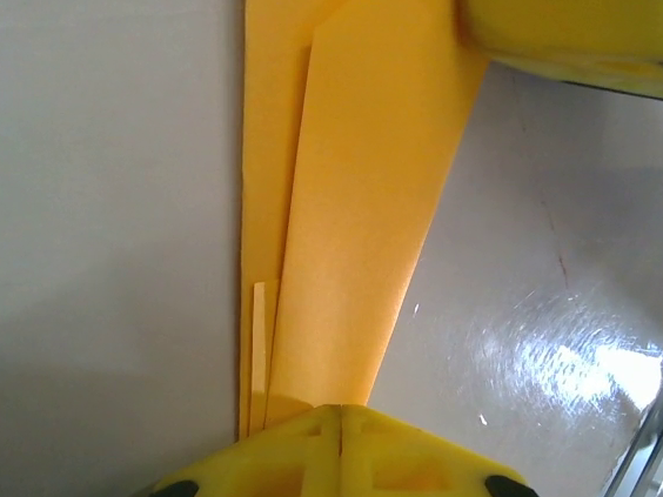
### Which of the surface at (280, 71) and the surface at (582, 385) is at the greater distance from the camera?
surface at (582, 385)

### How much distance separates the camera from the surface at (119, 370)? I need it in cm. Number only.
6.8

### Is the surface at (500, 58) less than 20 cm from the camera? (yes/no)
Yes.

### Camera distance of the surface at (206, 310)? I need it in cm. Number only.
7.5

